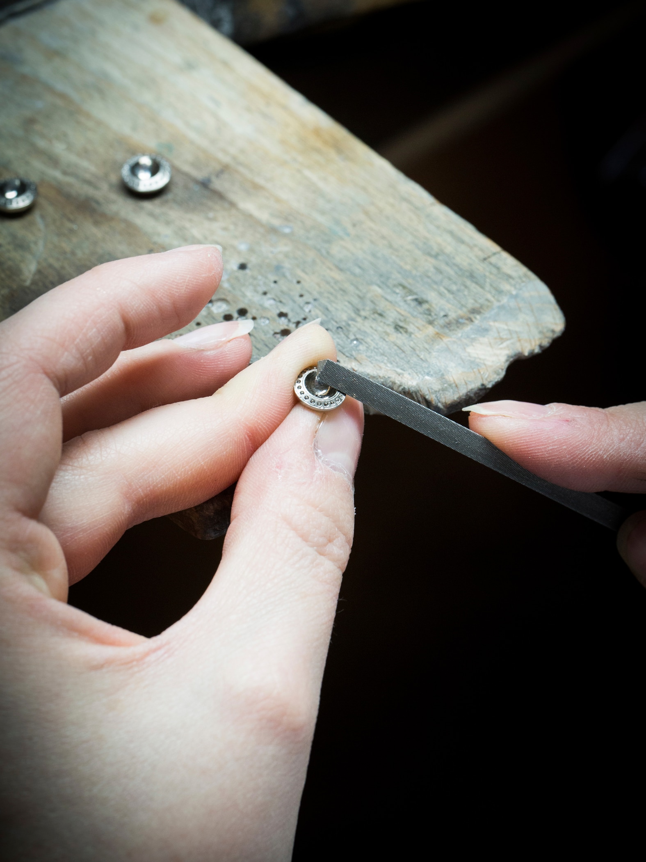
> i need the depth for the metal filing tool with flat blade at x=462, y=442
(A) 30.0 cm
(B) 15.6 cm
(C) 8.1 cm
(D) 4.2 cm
(B) 15.6 cm
